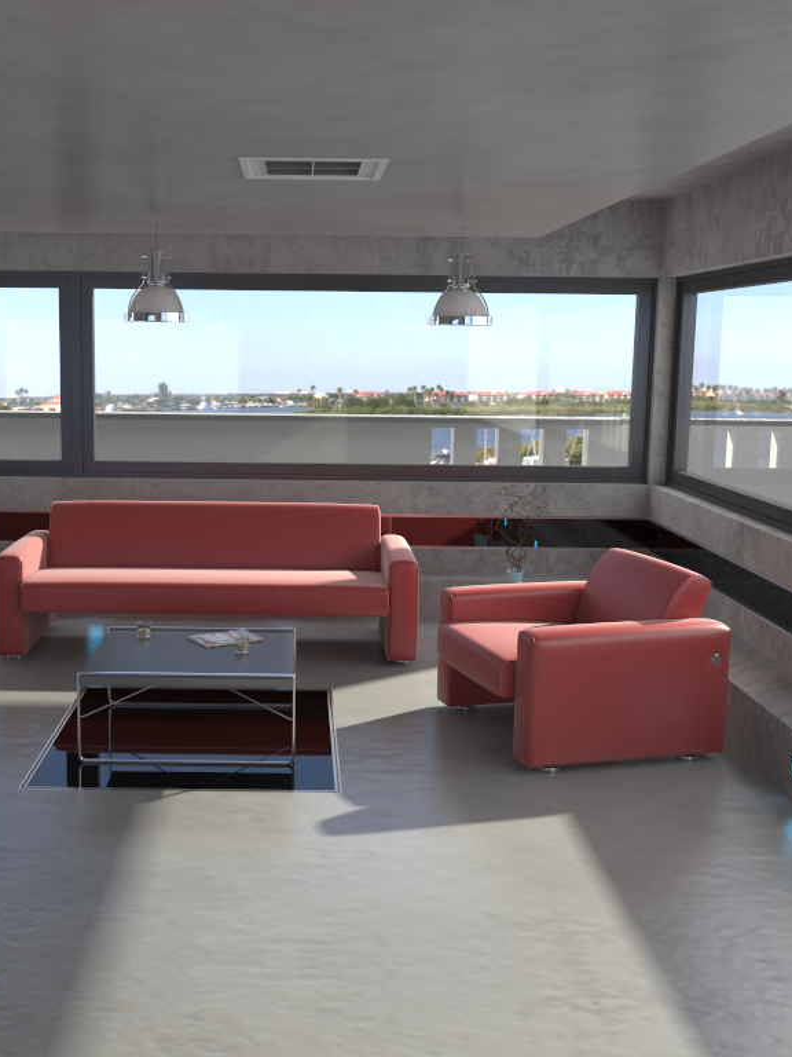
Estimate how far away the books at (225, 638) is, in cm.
637.9
